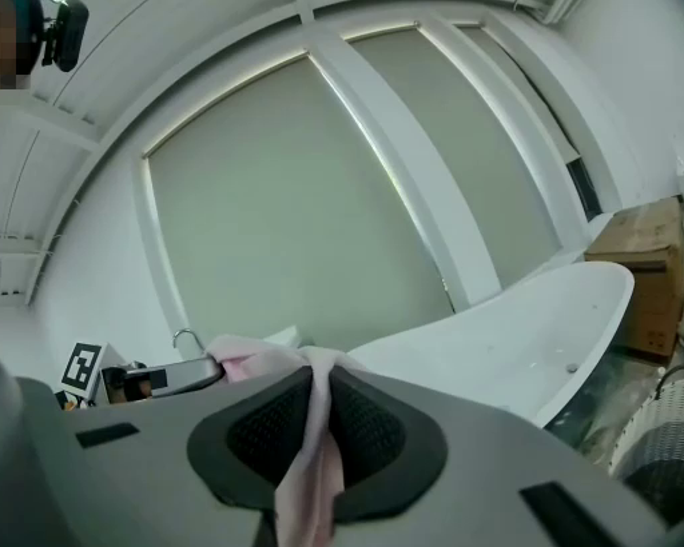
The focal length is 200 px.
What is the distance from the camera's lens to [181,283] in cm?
109.7

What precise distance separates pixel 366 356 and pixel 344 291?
1.243ft

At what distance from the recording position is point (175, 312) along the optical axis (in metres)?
1.02

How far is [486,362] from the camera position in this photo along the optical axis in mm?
800

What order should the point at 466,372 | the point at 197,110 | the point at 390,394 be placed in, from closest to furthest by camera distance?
the point at 390,394, the point at 466,372, the point at 197,110

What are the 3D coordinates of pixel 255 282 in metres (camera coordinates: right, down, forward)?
(-0.491, 0.051, 1.090)

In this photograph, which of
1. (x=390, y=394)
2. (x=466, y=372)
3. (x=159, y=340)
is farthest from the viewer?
(x=159, y=340)

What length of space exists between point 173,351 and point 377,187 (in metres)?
1.54

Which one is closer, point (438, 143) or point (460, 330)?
point (460, 330)

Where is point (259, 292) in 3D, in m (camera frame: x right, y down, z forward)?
(-0.466, 0.112, 1.090)

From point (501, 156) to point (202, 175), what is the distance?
198.8 centimetres

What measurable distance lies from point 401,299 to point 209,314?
1152mm

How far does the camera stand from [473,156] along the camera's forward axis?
1041 mm

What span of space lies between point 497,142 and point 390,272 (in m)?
1.17

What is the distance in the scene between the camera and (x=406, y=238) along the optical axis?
3.545 feet

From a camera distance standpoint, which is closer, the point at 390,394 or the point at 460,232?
the point at 390,394

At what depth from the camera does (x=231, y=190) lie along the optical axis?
3.584ft

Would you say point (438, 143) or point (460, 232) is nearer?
point (460, 232)

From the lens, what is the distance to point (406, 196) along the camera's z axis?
1.05 meters

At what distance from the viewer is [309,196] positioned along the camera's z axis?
1086 mm

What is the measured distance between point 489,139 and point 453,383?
1.47 metres

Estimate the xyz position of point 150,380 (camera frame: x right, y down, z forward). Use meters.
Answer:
(-0.184, 0.107, 0.134)

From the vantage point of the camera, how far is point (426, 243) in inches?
42.07
